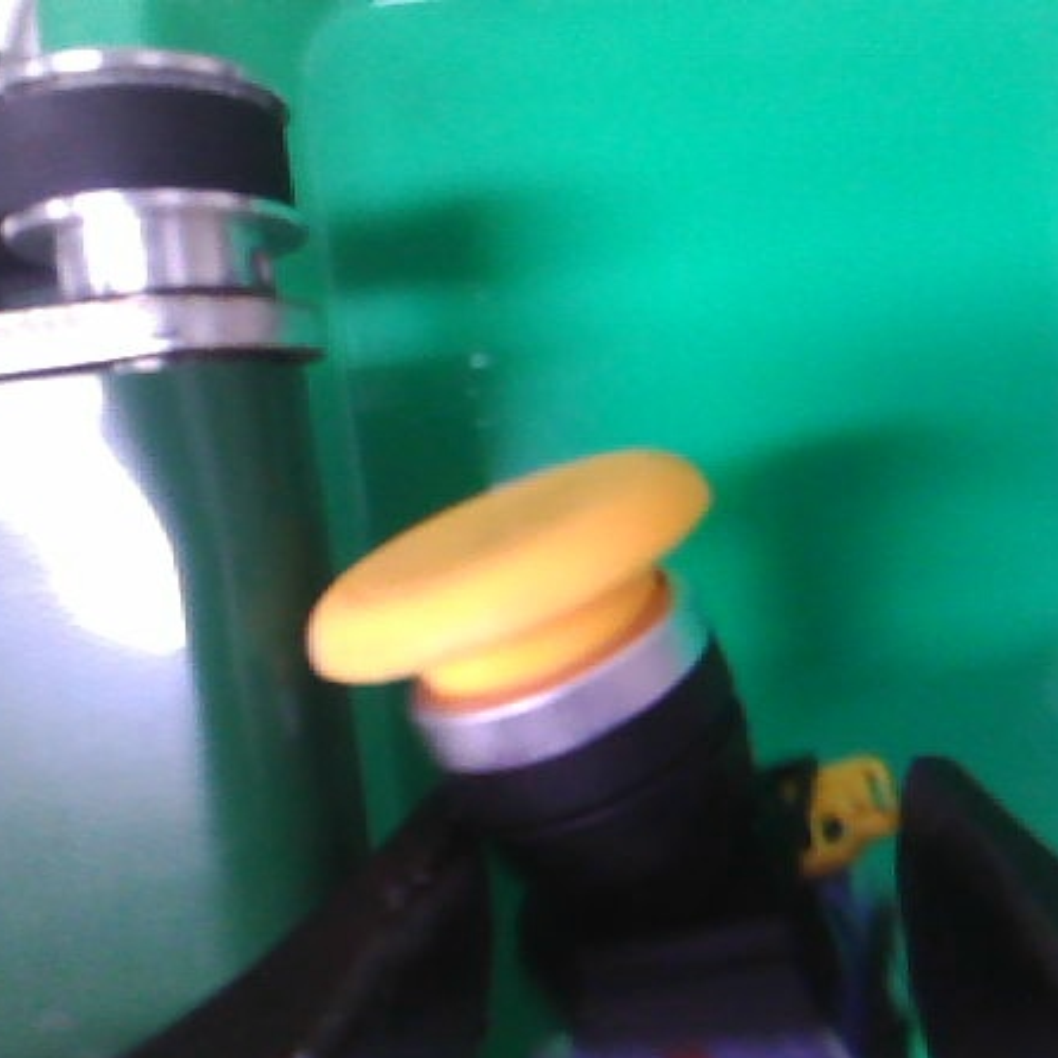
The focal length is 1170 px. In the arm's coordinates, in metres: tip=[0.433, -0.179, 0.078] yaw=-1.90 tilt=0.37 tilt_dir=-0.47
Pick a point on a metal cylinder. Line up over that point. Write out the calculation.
Metal cylinder: at (98, 645)
Going straight down, the gripper lands at: (711, 864)
Error right in the image ~ -0.057 m
Error up in the image ~ 0.024 m
Image right, in the arm's axes = (cos(yaw), sin(yaw)) = (cos(-1.90), sin(-1.90)) = (-0.323, -0.946)
Image up, in the arm's axes = (-sin(yaw), cos(yaw)) = (0.946, -0.323)
Move = error right * image right + error up * image up = -0.057 * (-0.323, -0.946) + 0.024 * (0.946, -0.323) = (0.041, 0.046) m
Target = tip + move = (0.433, -0.179) + (0.041, 0.046) = (0.474, -0.133) m
Length of the move = sqrt(0.041**2 + 0.046**2) = 0.062 m
Lined up to begin with (within 0.02 m)? 0.062 >= 0.02, so no
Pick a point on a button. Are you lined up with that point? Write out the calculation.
Button: at (548, 645)
Going straight down, the gripper lands at: (711, 864)
Error right in the image ~ -0.014 m
Error up in the image ~ 0.024 m
Image right, in the arm's axes = (cos(yaw), sin(yaw)) = (cos(-1.90), sin(-1.90)) = (-0.323, -0.946)
Image up, in the arm's axes = (-sin(yaw), cos(yaw)) = (0.946, -0.323)
Move = error right * image right + error up * image up = -0.014 * (-0.323, -0.946) + 0.024 * (0.946, -0.323) = (0.027, 0.005) m
Target = tip + move = (0.433, -0.179) + (0.027, 0.005) = (0.460, -0.174) m
Length of the move = sqrt(0.027**2 + 0.005**2) = 0.027 m
Lined up (within 0.02 m)? 0.027 >= 0.02, so no
